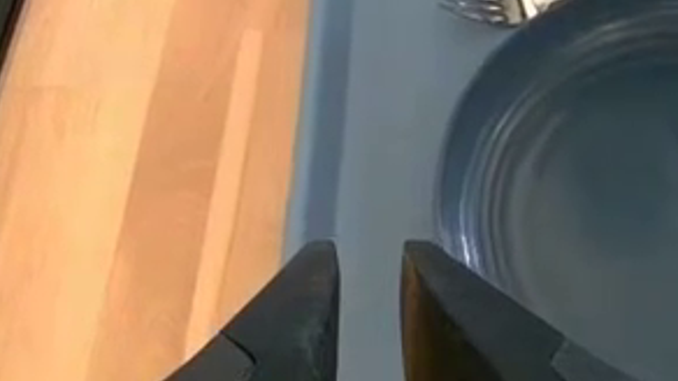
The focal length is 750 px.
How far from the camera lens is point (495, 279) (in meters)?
0.366

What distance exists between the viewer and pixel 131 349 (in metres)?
0.376

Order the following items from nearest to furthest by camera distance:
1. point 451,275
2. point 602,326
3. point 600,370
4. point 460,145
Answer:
1. point 600,370
2. point 451,275
3. point 602,326
4. point 460,145

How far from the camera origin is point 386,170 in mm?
398

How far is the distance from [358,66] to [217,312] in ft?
0.515

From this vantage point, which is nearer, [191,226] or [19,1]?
[191,226]

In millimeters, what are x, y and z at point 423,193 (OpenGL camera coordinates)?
(43, -1, -392)

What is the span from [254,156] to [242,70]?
57mm

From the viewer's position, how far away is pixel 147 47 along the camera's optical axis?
448 mm

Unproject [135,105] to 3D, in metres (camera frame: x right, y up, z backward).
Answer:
(-0.119, 0.050, -0.432)

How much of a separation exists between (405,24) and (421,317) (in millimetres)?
358

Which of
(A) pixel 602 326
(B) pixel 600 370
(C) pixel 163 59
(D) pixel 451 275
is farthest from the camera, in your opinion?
(C) pixel 163 59

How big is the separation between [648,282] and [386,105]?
157 millimetres

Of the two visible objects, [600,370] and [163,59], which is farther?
[163,59]

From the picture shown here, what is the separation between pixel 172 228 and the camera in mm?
399

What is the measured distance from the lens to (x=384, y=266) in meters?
0.379

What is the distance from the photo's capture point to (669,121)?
0.390 meters

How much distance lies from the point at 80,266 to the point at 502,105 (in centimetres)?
23.9

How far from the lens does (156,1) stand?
0.461m

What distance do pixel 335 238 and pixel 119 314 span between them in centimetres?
11.7

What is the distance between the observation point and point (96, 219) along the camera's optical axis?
1.332 ft

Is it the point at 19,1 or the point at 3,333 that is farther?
the point at 19,1

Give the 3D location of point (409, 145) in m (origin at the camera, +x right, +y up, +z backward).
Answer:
(0.037, 0.025, -0.403)
